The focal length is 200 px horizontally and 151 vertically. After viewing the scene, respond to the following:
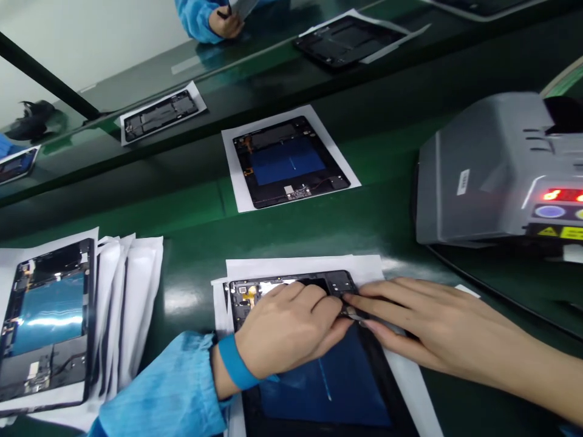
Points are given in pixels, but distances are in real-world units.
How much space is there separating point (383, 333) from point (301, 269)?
0.11m

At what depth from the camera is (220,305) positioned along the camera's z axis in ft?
0.85

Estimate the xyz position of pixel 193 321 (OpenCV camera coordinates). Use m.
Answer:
(-0.140, 0.200, 0.256)

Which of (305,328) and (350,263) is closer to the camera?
(305,328)

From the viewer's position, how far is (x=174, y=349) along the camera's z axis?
18.7 centimetres

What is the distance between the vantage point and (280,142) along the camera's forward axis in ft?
1.30

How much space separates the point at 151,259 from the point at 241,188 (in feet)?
0.76

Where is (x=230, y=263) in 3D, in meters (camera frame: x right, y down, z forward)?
(-0.087, 0.087, 0.270)

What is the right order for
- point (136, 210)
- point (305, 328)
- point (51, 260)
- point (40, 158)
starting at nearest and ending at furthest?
1. point (305, 328)
2. point (51, 260)
3. point (136, 210)
4. point (40, 158)

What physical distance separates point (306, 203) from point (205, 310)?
26.4 cm

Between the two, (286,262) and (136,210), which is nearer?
(286,262)

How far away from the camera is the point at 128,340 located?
8.31 inches

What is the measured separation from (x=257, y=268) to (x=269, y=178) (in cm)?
20.7

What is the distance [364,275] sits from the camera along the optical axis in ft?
0.90

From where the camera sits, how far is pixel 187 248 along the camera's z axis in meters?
0.31

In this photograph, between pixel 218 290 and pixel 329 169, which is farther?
pixel 329 169

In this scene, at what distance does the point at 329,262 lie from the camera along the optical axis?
0.914 feet

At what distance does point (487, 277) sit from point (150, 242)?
45.5 centimetres

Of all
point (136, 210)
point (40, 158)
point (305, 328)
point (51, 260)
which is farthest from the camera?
point (40, 158)

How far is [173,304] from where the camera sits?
0.879 feet

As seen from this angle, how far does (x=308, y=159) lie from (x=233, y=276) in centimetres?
29.1

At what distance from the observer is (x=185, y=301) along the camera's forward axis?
268 millimetres

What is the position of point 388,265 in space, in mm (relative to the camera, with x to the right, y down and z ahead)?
(113, 77, 278)
